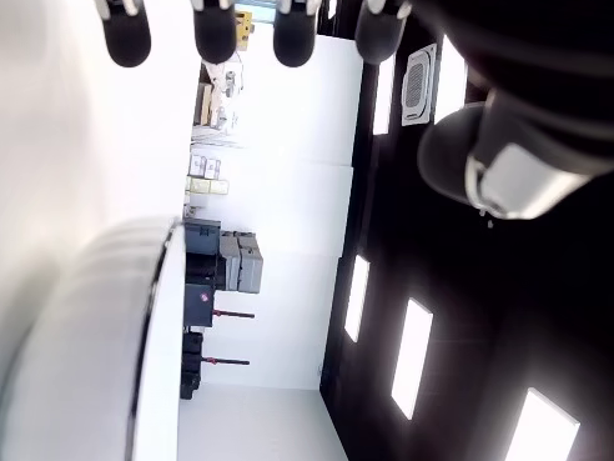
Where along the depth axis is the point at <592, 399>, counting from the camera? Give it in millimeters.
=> 1619 millimeters.
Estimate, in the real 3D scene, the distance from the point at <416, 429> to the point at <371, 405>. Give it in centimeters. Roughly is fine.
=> 54 centimeters.
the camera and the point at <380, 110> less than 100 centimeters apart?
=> No.
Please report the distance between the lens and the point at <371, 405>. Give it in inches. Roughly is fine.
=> 123 inches.
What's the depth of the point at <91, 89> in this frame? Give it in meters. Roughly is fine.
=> 0.16 meters.
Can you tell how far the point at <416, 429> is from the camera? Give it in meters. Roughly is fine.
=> 2.62 meters.
